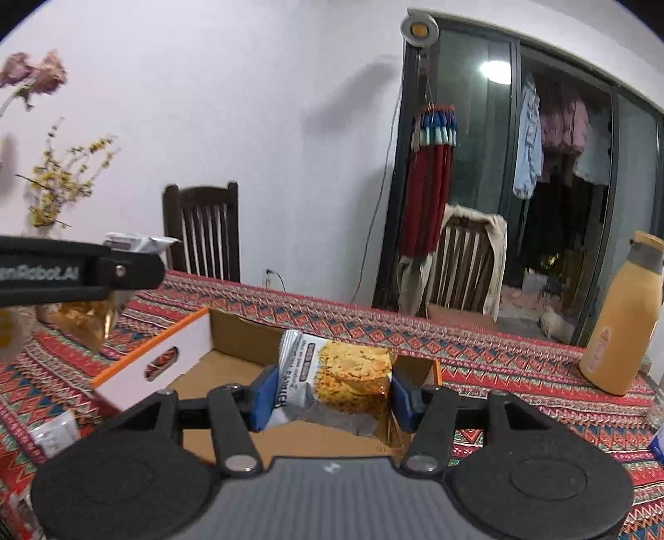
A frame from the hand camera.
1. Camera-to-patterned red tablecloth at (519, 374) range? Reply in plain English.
Close to 18.2in.
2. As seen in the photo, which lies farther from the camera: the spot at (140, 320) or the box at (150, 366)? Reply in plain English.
I'd go with the spot at (140, 320).
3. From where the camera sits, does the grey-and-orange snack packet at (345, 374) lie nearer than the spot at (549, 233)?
yes
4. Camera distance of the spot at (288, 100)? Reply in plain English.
Somewhere near 56.3in.
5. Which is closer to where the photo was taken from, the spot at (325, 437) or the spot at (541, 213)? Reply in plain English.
It's the spot at (325, 437).
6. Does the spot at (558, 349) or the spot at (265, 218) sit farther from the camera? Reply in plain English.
The spot at (265, 218).
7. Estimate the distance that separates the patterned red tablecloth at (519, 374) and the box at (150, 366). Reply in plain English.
Best guess: 22.5in.
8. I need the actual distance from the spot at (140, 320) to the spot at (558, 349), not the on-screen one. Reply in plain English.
Looks like 34.5in.
